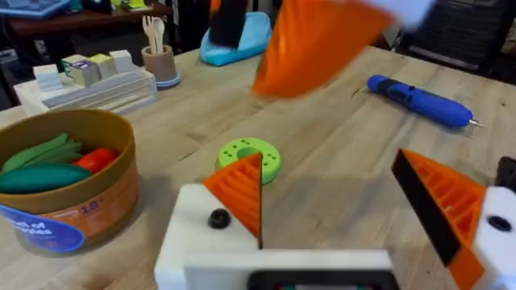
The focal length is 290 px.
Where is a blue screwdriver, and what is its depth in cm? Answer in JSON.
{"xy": [419, 101], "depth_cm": 56.4}
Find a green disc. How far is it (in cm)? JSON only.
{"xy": [270, 159], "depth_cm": 41.2}
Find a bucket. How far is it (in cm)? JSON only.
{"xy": [96, 189], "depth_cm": 26.3}
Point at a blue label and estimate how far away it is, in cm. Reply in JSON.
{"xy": [40, 229], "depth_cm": 26.3}
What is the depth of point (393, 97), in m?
0.606
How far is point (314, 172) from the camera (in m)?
0.427
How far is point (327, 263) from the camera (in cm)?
11.4
